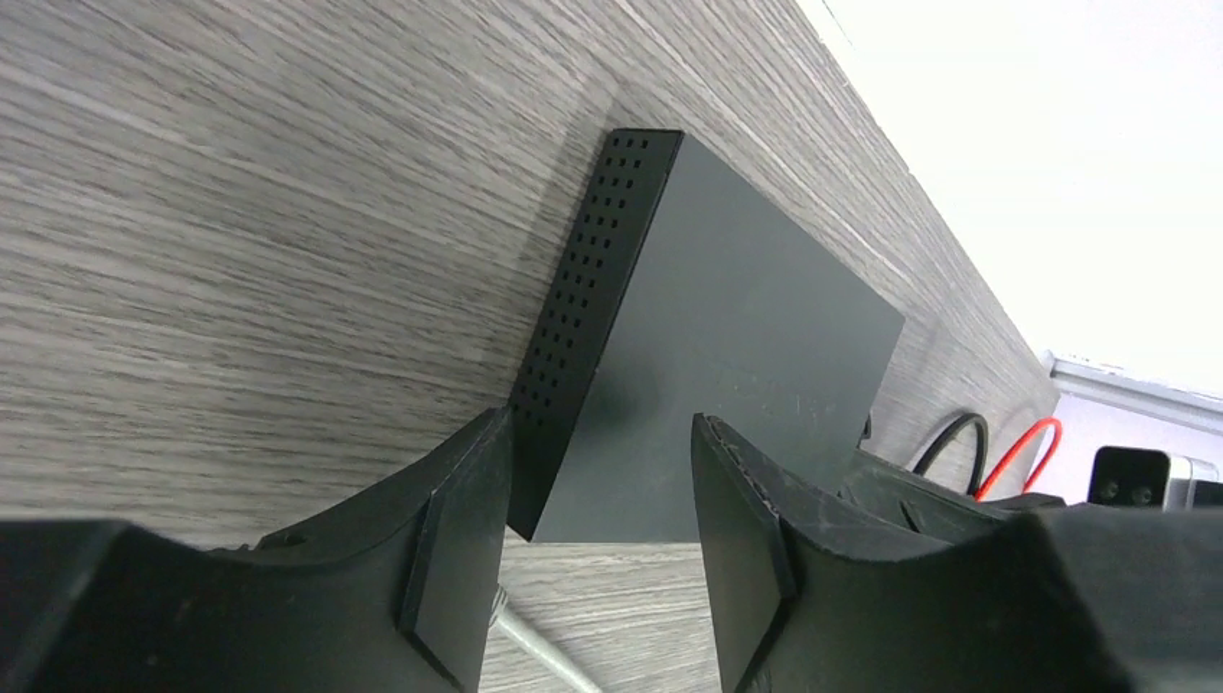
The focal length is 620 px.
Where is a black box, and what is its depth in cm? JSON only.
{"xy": [707, 316], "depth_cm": 15.9}
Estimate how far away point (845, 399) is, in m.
0.230
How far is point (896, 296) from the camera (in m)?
0.299
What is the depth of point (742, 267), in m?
0.163
